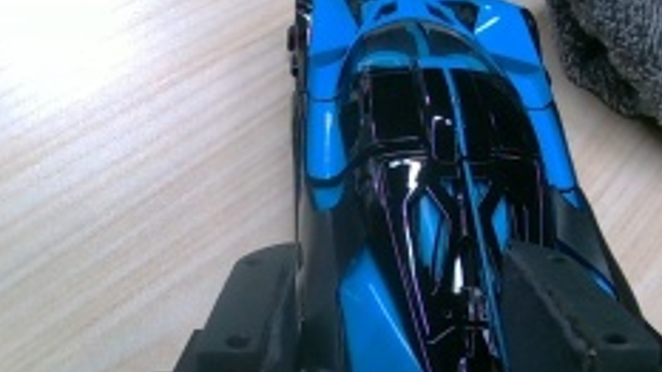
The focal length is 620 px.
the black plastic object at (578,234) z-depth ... 12.6 centimetres.
